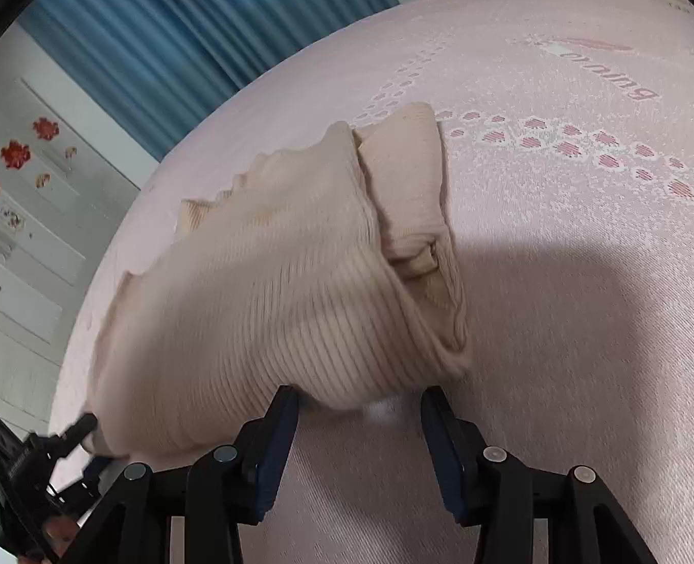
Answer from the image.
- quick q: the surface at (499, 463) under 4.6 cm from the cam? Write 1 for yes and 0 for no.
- 0
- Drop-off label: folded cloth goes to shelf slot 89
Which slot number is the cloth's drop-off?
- Slot 89
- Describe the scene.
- A folded beige ribbed garment or cloth lies on a pale pink patterned cover, with black gripper fingers in front of it. Behind are a blue curtain and a white panelled door or cabinet with red flower-like decorations. Part of another black device shows at the lower left.
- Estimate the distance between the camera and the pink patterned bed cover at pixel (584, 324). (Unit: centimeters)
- 9.1 cm
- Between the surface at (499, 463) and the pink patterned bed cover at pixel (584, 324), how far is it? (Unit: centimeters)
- 6.4 cm
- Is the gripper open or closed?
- It's open.
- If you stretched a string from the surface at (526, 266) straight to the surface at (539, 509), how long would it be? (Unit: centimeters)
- 9.4 cm
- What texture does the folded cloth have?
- It has a ribbed texture with fine parallel lines.
